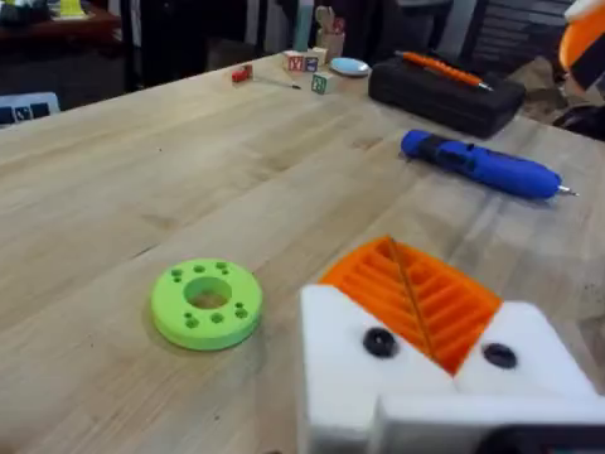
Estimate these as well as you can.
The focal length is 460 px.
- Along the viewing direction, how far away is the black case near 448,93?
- The depth is 74.7 centimeters.
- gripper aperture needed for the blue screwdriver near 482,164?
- I'd put it at 4.5 centimeters.
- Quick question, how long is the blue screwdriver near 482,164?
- Approximately 22.9 centimeters.
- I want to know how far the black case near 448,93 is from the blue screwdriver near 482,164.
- Straight line: 20.0 centimeters.
